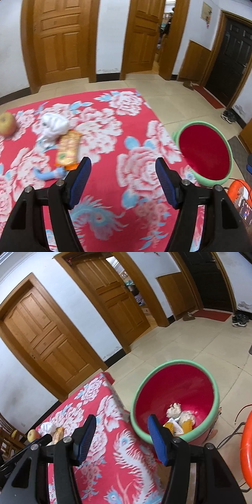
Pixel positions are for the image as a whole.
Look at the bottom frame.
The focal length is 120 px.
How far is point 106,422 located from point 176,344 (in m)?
1.39

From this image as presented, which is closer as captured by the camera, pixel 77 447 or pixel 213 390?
pixel 77 447

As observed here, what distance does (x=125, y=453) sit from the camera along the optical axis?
203mm

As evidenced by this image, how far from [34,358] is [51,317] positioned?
696 millimetres

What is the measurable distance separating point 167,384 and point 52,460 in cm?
39.5

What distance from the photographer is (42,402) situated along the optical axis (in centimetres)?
163.7

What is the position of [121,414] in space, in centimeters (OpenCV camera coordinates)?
(-1.2, 9.4, 30.0)

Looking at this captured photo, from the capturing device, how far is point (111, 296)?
64.32 inches

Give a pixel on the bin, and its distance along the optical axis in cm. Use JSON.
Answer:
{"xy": [140, 387], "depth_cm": 37.1}

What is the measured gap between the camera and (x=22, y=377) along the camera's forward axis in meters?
1.33

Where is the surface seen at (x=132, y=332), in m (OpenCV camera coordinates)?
(0.125, -0.818, 2.053)

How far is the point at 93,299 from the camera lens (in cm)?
132.1

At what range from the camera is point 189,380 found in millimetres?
346

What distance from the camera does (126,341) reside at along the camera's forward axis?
1.77 metres

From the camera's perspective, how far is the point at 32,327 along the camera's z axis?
4.200ft

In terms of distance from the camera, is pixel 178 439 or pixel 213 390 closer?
pixel 178 439

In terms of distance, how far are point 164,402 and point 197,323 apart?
171.3cm

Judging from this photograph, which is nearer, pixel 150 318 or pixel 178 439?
pixel 178 439
